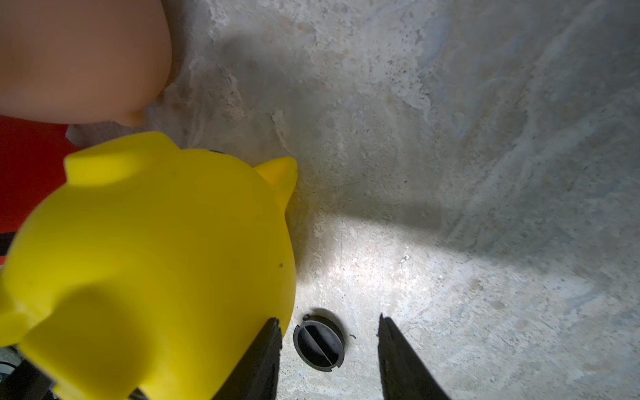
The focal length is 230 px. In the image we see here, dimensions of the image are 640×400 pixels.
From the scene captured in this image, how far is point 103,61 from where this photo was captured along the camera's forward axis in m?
0.105

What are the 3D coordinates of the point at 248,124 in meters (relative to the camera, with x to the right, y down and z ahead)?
(-0.045, -0.046, 0.148)

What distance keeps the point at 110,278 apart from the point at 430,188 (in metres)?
0.133

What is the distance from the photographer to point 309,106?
13.2cm

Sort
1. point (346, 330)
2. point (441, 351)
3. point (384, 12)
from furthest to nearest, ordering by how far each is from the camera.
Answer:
point (346, 330)
point (441, 351)
point (384, 12)

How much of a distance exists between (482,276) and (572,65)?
0.093 metres

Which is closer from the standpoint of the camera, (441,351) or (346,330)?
(441,351)

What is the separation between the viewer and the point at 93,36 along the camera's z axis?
99 millimetres

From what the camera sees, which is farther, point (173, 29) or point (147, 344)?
point (173, 29)

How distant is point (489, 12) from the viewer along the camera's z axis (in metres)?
0.095

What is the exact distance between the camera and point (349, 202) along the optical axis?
5.31 inches

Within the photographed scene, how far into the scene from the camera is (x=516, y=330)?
0.117 metres

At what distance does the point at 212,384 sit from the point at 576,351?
0.539 ft

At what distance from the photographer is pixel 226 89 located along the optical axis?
14.9 cm

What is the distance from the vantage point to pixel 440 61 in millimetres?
105

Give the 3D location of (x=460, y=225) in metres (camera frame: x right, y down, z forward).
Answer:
(0.072, 0.012, 0.116)

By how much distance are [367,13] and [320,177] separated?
0.080 meters

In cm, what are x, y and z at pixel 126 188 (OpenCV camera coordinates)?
(-6.6, -0.4, 7.9)

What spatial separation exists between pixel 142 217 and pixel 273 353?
0.065 meters

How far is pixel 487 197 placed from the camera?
109 millimetres

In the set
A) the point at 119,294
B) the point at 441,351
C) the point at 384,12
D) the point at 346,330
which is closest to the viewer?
the point at 119,294

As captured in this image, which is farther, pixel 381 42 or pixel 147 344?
pixel 381 42

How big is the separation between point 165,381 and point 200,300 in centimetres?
2.7
